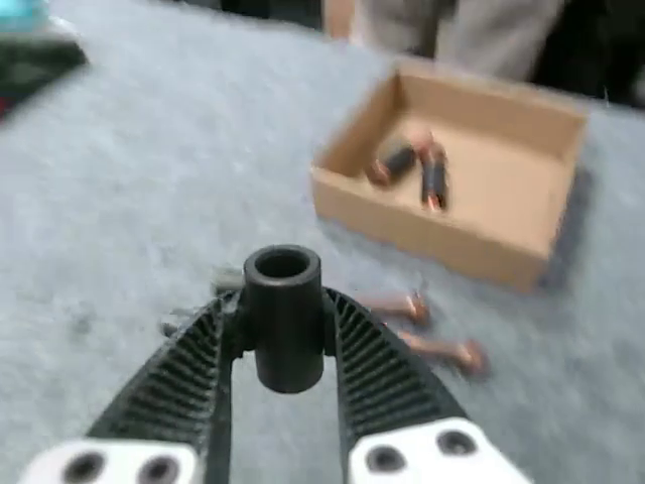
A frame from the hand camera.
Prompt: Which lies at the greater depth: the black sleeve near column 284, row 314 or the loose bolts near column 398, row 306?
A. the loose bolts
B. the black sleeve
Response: A

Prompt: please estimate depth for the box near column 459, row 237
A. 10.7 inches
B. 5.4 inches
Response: A

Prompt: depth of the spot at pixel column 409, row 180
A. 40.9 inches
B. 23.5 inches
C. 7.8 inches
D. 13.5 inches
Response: D

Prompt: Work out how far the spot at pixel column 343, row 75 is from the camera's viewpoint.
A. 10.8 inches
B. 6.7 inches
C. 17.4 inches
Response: C

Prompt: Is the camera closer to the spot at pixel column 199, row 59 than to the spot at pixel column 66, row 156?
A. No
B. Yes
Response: A

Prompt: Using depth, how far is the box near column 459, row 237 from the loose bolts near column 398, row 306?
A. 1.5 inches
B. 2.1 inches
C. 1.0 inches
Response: B

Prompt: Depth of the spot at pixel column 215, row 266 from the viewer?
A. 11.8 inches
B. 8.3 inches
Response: A

